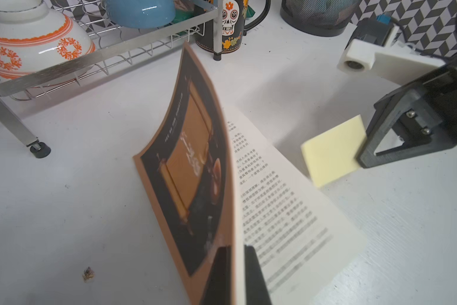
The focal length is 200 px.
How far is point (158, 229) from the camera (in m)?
0.209
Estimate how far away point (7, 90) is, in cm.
19.4
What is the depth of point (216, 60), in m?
0.386
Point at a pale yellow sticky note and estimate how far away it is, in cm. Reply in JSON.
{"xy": [332, 150], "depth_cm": 21.5}
